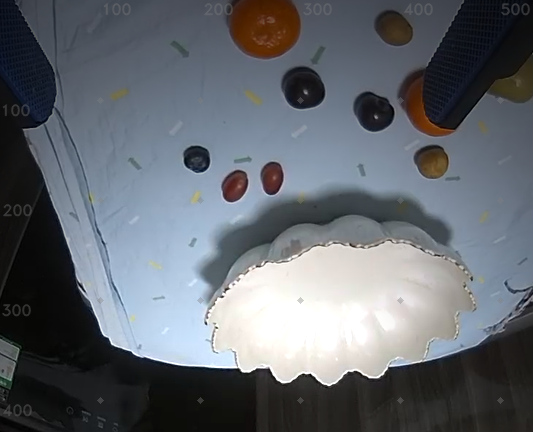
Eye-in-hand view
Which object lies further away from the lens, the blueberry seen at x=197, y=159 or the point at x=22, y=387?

The point at x=22, y=387.

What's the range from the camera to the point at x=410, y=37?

277 millimetres.

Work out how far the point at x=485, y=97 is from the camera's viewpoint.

327 millimetres.

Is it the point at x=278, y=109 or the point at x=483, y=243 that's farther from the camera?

The point at x=483, y=243.

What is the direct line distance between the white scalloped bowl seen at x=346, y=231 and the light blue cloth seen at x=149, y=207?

177 millimetres.

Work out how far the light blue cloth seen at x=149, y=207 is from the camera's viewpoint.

405 millimetres.

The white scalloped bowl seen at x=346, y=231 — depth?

372 millimetres.

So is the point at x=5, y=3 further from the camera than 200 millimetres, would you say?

No.

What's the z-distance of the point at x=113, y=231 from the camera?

426 millimetres.

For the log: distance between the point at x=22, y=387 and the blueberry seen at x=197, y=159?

386 millimetres.

